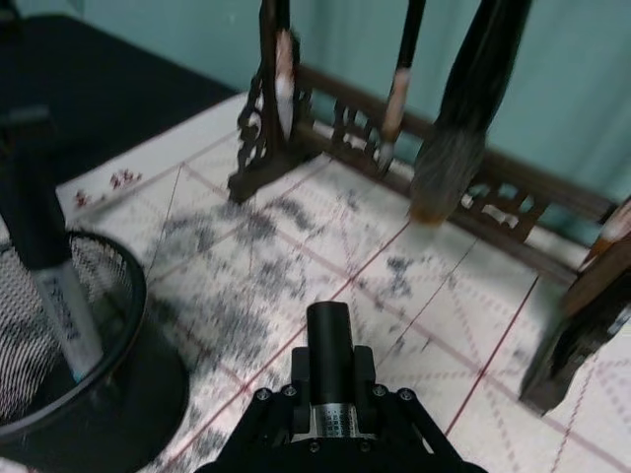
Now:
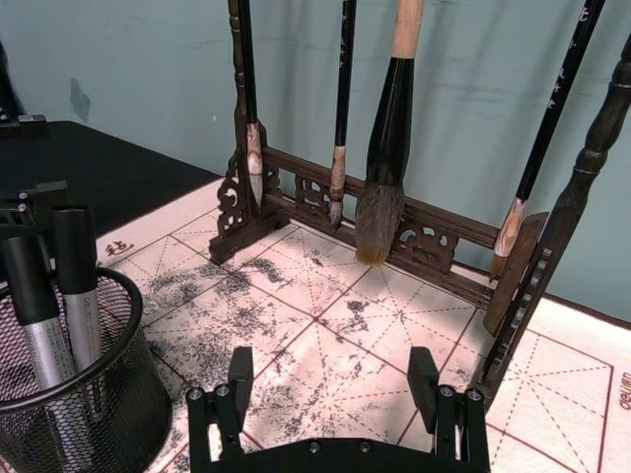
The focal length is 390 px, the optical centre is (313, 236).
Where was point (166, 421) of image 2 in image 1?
[182, 398]
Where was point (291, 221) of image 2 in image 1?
[322, 152]
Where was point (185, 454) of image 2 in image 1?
[205, 436]
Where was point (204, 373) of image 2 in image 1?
[224, 341]
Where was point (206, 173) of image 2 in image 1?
[222, 88]
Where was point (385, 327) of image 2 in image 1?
[431, 293]
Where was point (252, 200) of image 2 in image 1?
[279, 130]
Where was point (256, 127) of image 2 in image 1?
[288, 36]
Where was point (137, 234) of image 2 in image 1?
[144, 162]
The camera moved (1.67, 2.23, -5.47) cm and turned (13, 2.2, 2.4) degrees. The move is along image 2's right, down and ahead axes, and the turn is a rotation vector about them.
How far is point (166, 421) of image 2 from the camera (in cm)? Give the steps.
Same point in image 1: (182, 398)
Lens distortion: small
Without the rotation = (182, 398) rotated by (-13, -2.2, -2.4) degrees = (156, 525)
Parallax in y = 525 - 421 = 104 px
Pixels from centre = 525 - 236 = 289 px
Depth = (focal length * move down - pixels from centre * move ahead) / parallax = (390 * 2.23 - 289 * (-5.47)) / 104 = (869.7 - (-1580.83)) / 104 = 2450.53 / 104 = 23.6 cm
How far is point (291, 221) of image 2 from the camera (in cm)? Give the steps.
Same point in image 1: (322, 152)
Lens distortion: small
Without the rotation = (322, 152) rotated by (-13, -2.2, -2.4) degrees = (305, 242)
Parallax in y = 242 - 221 = 21 px
Pixels from centre = 242 - 236 = 6 px
Depth = (focal length * move down - pixels from centre * move ahead) / parallax = (390 * 2.23 - 6 * (-5.47)) / 21 = (869.7 - (-32.82)) / 21 = 902.52 / 21 = 43.0 cm
